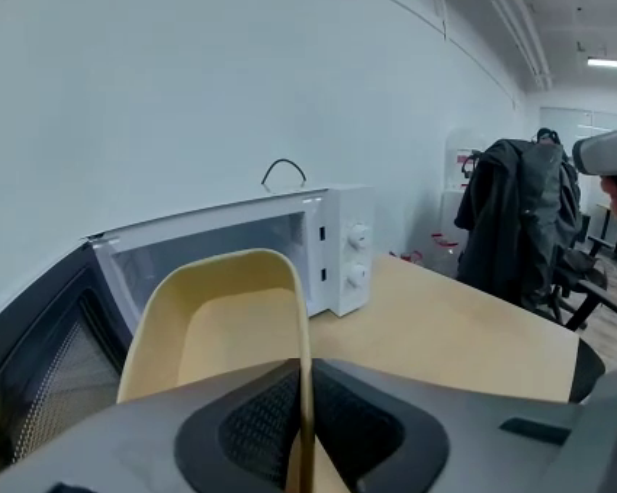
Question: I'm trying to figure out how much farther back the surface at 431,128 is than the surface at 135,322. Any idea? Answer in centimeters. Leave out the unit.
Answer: 104.0

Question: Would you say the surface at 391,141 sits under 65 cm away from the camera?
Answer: No

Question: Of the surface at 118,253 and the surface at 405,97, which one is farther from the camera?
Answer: surface at 405,97

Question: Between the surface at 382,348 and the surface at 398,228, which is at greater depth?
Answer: surface at 398,228

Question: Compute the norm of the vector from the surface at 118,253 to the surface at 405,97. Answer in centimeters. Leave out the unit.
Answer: 146.8

